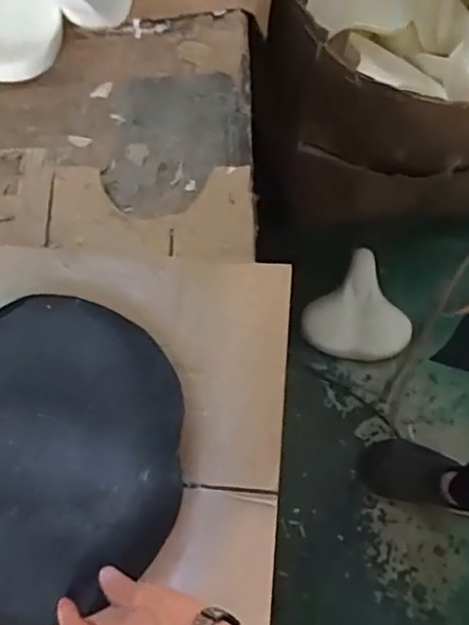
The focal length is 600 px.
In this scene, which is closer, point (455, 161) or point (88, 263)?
point (88, 263)

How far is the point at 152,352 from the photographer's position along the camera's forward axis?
23.63 inches

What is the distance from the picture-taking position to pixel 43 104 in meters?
0.80

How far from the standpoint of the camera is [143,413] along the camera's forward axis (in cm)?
58.4

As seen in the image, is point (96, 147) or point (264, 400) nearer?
point (264, 400)

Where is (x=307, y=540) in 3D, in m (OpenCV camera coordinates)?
(0.158, 0.488, 1.287)

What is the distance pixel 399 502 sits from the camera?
1303 millimetres

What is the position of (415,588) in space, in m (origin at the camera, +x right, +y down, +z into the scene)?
(0.378, 0.577, 1.254)

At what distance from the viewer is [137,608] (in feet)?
1.58

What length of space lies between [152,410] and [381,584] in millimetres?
914

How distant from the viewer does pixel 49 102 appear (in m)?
0.80

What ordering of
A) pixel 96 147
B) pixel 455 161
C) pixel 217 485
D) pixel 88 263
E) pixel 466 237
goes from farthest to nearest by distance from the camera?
pixel 466 237 > pixel 455 161 > pixel 96 147 > pixel 88 263 > pixel 217 485

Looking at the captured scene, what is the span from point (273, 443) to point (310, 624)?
31.90 inches

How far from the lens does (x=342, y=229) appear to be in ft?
4.60

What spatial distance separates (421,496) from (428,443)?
14.0 centimetres

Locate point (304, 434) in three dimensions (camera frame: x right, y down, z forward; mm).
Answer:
(158, 274, 1345)

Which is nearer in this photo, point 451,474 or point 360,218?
point 451,474

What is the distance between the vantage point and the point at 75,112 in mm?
790

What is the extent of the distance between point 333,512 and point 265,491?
78.0 cm

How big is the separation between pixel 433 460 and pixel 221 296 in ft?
2.61

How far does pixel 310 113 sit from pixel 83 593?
844mm

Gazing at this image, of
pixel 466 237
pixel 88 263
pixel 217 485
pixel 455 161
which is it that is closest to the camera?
pixel 217 485

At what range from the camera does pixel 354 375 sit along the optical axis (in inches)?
54.56
